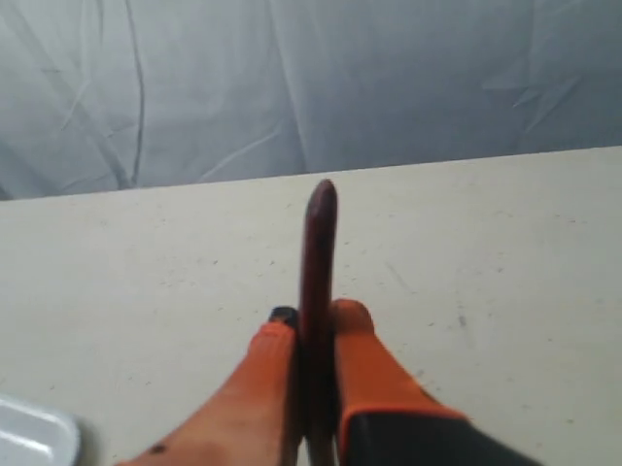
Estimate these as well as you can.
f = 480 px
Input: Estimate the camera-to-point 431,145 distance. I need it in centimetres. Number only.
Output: 54.9
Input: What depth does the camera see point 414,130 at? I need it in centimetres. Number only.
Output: 54.1
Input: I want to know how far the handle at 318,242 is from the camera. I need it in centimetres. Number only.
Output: 9.1
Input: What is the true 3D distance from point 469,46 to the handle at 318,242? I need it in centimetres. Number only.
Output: 44.4
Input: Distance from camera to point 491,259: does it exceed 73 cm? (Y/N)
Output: N.
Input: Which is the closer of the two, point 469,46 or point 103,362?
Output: point 103,362
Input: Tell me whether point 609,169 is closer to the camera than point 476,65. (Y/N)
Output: Y.
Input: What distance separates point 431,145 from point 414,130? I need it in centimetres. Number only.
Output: 2.8
